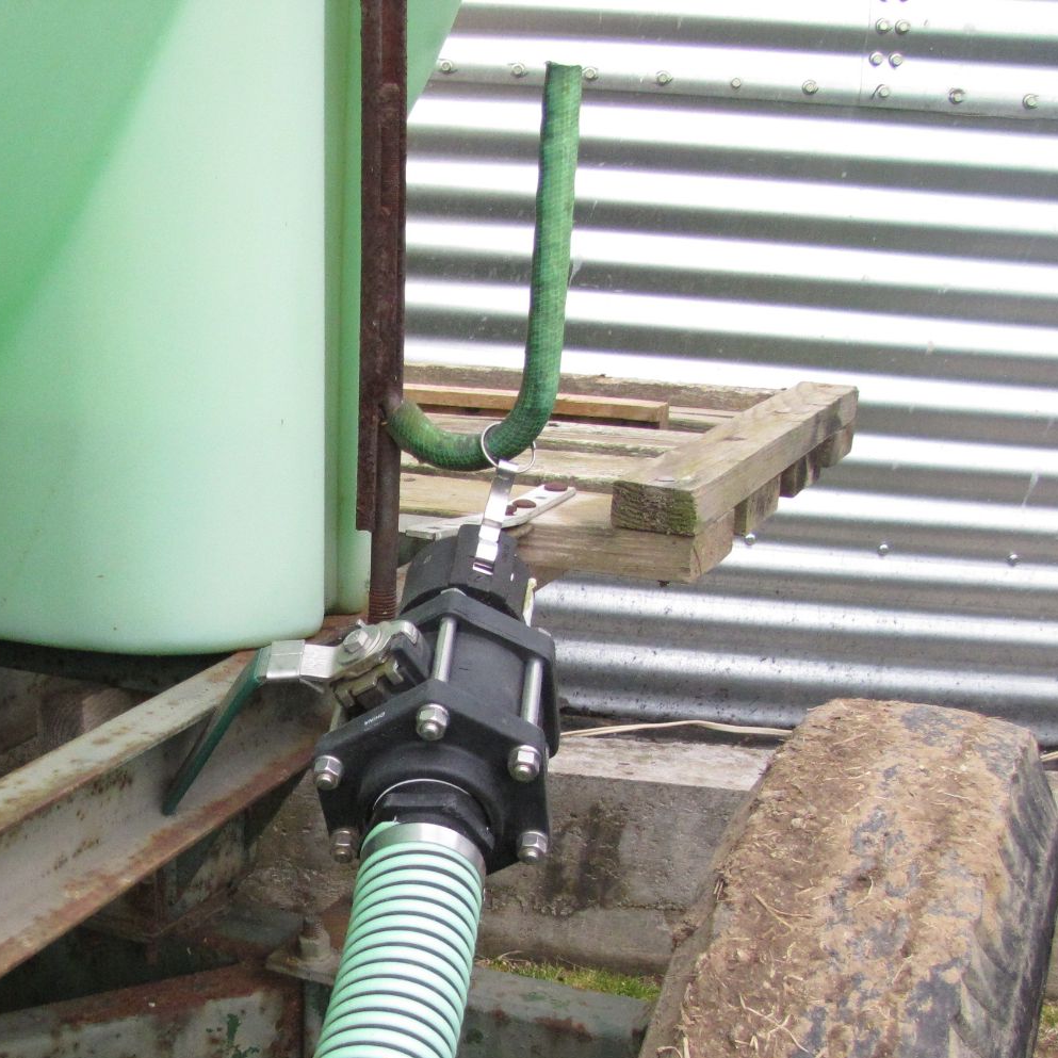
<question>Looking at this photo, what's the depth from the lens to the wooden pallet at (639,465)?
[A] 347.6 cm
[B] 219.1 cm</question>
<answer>[B]</answer>
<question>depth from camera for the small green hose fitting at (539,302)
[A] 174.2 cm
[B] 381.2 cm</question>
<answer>[A]</answer>
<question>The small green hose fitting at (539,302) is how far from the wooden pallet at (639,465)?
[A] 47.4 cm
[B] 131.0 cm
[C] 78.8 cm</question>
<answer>[A]</answer>
